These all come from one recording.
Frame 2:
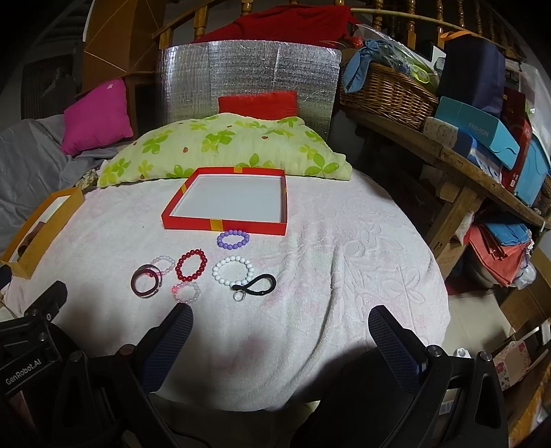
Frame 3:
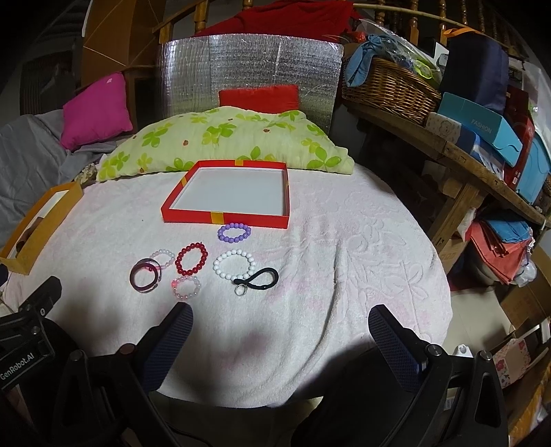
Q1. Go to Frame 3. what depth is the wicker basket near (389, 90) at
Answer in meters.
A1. 0.556 m.

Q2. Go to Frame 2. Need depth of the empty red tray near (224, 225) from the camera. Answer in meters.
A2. 0.408 m.

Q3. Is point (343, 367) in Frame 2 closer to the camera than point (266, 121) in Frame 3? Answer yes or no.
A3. Yes.

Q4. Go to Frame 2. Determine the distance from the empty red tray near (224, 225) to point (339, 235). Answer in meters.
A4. 0.243 m.

